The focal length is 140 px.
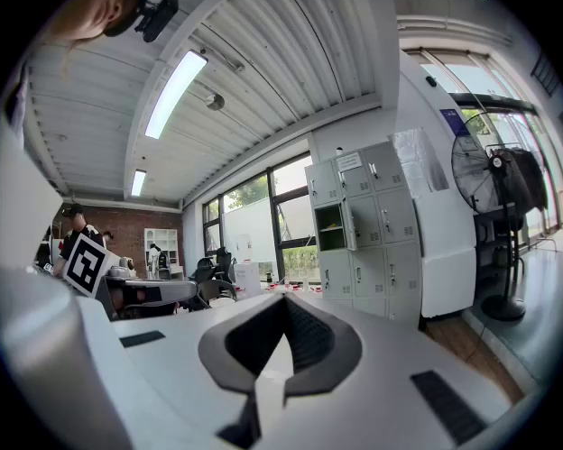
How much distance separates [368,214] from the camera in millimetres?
1042

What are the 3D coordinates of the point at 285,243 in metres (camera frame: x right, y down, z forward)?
(0.069, 0.309, 2.303)

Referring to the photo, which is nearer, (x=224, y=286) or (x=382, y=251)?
(x=382, y=251)

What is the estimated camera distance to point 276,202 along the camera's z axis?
2442 mm

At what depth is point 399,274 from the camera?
2.831ft

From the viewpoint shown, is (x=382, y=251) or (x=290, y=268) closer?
(x=382, y=251)

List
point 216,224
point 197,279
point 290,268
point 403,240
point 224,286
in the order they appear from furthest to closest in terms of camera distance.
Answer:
point 216,224, point 290,268, point 224,286, point 197,279, point 403,240

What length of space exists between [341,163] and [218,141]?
2054 mm

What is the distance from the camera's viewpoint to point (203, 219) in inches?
151.24

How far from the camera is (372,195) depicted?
1.028 metres

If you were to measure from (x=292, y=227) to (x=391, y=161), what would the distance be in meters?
1.694

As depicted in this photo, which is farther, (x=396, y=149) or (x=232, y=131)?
(x=232, y=131)

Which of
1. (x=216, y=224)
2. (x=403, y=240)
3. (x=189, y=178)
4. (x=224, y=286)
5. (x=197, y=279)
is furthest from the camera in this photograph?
(x=216, y=224)

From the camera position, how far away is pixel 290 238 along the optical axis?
2.331 metres

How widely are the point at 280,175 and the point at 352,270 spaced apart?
2.072 metres

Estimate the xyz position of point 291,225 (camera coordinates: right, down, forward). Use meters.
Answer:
(0.179, 0.016, 2.336)

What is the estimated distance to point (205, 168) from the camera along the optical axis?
2704 millimetres

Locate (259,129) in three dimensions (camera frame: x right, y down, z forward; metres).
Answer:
(-0.364, -1.559, 1.945)

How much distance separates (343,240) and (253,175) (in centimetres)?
221.2

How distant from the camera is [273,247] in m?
2.489

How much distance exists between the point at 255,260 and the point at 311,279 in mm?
1220

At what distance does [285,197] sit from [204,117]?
5.832ft

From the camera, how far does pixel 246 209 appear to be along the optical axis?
2.921 meters
